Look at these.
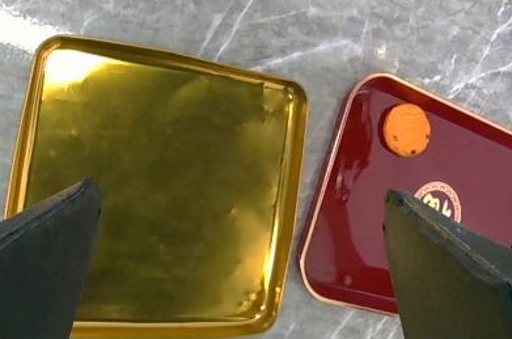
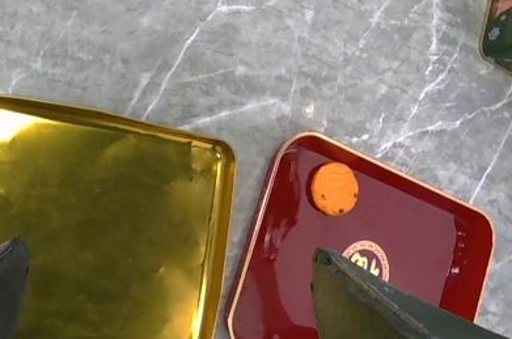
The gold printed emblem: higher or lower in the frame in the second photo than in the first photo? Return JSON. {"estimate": "lower"}
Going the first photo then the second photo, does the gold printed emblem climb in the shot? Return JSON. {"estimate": "no"}
